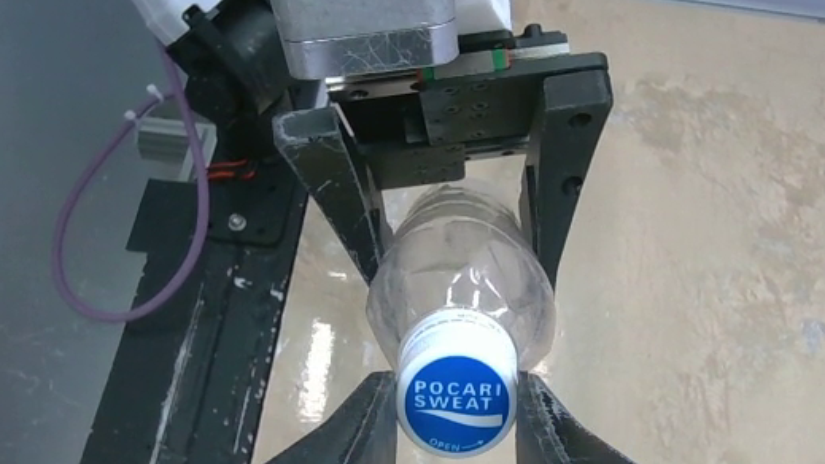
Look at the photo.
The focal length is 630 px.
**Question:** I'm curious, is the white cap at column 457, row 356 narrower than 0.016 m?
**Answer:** No

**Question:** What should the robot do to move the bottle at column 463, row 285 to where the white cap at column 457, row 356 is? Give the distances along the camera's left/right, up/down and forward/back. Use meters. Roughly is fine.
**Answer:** Left 0.00 m, down 0.02 m, back 0.04 m

